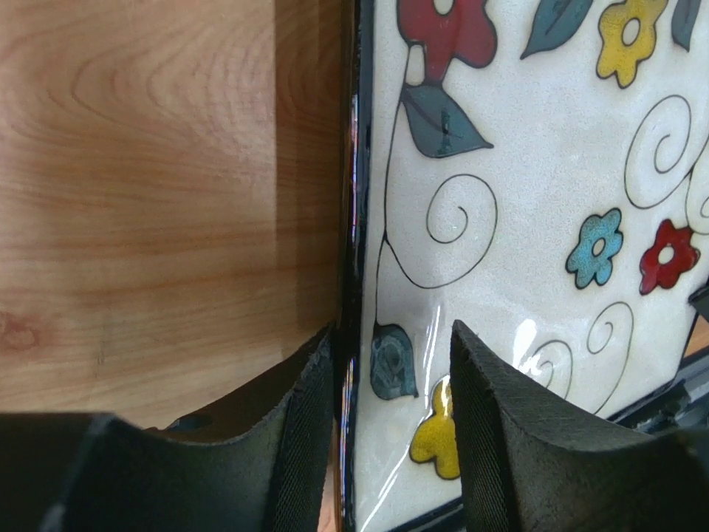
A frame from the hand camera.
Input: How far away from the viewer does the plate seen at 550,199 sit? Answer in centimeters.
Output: ~16.4 cm
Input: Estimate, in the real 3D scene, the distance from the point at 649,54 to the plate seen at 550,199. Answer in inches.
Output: ~2.4 in
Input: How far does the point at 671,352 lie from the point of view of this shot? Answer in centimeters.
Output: ~24.4 cm
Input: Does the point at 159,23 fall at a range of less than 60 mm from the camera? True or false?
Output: False
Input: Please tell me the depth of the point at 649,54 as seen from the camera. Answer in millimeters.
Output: ~159 mm
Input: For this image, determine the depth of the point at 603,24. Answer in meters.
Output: ~0.147 m
